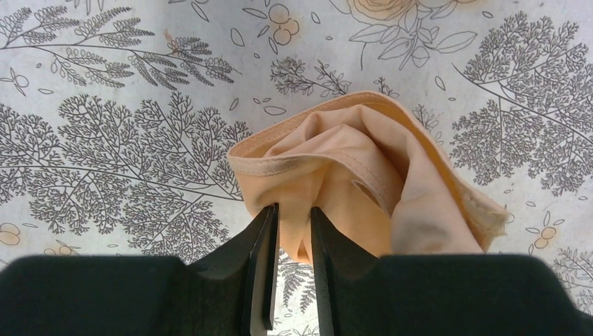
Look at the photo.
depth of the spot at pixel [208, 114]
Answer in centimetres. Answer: 15.5 centimetres
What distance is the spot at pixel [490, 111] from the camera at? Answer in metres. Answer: 0.163 metres
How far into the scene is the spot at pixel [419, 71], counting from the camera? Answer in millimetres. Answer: 153 millimetres
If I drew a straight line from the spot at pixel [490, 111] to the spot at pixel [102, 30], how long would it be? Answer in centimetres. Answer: 20.1 centimetres
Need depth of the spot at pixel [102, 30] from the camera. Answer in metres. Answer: 0.139 metres
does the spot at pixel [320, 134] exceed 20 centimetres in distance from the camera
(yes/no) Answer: no
